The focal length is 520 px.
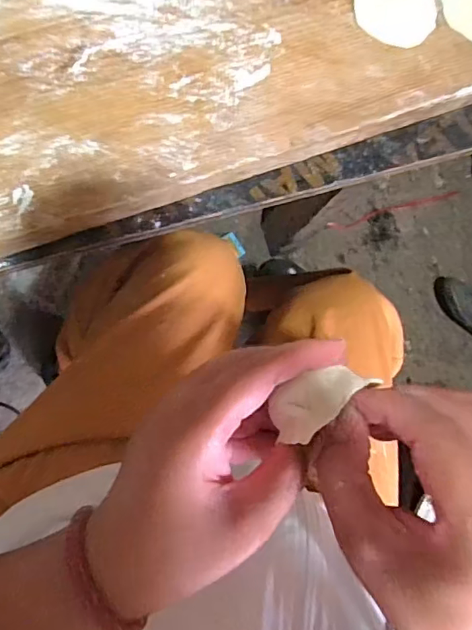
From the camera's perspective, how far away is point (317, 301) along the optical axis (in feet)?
1.654

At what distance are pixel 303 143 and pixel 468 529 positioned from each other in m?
0.306

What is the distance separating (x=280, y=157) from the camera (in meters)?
0.405

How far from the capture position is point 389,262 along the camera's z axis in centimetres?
106.7

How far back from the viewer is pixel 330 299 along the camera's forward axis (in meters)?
0.498

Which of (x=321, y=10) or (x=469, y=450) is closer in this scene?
(x=469, y=450)

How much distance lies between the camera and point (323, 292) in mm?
511

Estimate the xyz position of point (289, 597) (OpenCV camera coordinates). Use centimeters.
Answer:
(2.9, 15.7, 29.4)

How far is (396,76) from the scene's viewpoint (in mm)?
430

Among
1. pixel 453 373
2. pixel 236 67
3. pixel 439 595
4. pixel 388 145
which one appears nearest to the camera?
pixel 439 595

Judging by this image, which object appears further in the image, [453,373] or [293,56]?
[453,373]

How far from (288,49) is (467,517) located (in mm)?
360

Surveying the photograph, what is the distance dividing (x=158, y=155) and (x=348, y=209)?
0.710m

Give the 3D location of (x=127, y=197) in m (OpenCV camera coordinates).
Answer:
(-0.079, -0.085, 0.373)

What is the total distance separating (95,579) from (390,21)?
450mm

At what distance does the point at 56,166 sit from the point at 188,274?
15.4 cm

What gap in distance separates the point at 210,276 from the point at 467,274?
2.715ft

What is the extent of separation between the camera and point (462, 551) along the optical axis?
187 mm

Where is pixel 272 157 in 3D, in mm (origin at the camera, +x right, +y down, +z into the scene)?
(26, -120, 403)

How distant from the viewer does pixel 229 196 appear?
1.393 ft

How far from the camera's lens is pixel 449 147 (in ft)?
1.544

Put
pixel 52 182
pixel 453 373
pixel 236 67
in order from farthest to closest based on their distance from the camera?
1. pixel 453 373
2. pixel 236 67
3. pixel 52 182

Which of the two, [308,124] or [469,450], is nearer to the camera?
[469,450]
